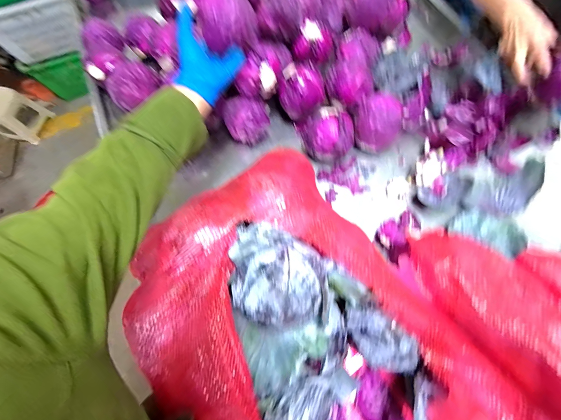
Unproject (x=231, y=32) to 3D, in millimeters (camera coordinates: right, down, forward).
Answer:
(-94, -340, 503)

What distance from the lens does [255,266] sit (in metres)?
0.378

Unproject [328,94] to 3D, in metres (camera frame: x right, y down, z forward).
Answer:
(0.124, -0.300, 0.688)

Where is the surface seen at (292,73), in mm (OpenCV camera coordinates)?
(32, -349, 673)

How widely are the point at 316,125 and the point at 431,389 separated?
21.73 inches

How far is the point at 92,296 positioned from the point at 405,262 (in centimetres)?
59.3

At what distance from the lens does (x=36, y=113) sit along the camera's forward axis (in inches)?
67.33

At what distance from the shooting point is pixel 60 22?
142.0cm

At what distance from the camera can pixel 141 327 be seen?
0.394 meters

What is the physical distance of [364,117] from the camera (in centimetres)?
62.8

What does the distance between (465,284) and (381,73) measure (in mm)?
547

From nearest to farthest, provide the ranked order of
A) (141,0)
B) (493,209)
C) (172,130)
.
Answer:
1. (172,130)
2. (493,209)
3. (141,0)

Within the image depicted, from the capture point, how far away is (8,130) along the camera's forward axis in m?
1.621

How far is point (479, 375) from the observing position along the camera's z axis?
41.6 centimetres

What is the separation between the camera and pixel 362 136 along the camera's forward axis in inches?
25.98

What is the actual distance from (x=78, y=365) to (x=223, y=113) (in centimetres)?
58.1

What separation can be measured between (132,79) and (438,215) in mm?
844

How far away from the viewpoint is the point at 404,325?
1.428ft

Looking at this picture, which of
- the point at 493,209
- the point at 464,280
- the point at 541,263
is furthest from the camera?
the point at 493,209

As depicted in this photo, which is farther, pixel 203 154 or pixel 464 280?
pixel 203 154

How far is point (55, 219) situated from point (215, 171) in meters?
0.548

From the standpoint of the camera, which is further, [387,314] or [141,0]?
[141,0]

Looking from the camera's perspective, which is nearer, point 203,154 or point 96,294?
point 96,294
